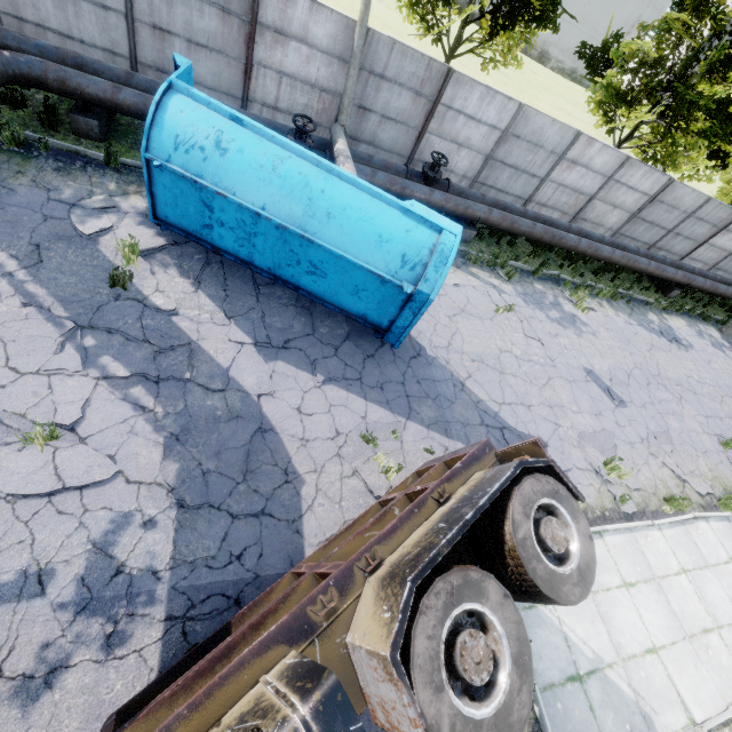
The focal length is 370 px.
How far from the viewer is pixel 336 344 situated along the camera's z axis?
312 inches

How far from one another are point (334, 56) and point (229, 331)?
9.22 meters

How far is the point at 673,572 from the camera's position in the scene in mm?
7828

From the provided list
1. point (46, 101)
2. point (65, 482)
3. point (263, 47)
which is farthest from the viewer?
point (263, 47)

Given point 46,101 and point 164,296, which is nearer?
point 164,296

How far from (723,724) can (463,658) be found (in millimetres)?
7449

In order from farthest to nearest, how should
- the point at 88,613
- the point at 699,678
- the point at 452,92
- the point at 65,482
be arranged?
the point at 452,92 > the point at 699,678 > the point at 65,482 > the point at 88,613

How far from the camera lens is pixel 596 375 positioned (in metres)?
11.3

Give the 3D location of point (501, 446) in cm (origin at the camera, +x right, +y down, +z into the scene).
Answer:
(299, 178, 807)

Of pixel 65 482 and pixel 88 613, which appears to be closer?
pixel 88 613

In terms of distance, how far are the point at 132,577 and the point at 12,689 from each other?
1246 millimetres

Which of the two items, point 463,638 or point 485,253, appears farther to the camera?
point 485,253

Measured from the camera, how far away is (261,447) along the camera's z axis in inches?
238

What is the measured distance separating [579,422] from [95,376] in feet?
34.9

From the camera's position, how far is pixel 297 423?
6535 mm

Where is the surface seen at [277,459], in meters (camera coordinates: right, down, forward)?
(-1.46, 1.53, 6.02)

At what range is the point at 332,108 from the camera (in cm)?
1172

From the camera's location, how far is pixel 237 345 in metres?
6.96

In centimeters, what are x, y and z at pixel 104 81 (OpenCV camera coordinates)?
(-583, -634, 816)

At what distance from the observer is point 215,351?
6711mm

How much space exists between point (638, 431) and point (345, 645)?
35.4ft

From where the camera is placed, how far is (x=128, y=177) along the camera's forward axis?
8.56 metres

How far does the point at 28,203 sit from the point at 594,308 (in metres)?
16.8
